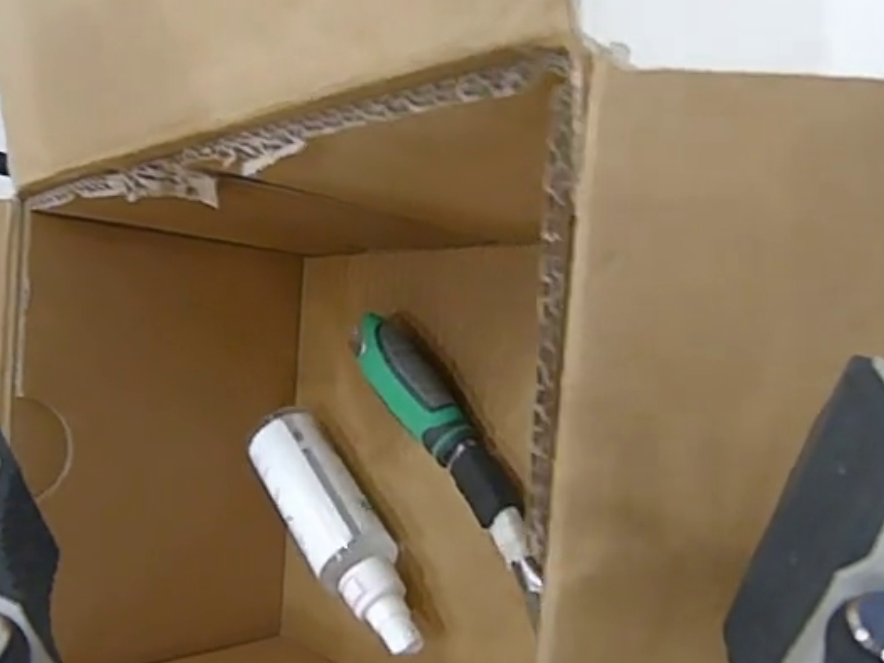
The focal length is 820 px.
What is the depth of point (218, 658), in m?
0.440
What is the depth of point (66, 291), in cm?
37.0
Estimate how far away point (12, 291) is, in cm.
35.9
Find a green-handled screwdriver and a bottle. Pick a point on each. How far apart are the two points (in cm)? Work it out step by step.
Green-handled screwdriver: at (397, 366), depth ≈ 36.7 cm
Bottle: at (338, 533), depth ≈ 38.9 cm
Gap in the image plane ≈ 8.3 cm
Depth gap = 38.9 - 36.7 = 2.2 cm
Total distance = sqrt(gap in the image plane^2 + depth gap^2) = sqrt(8.3^2 + 2.2^2) = 8.6 cm
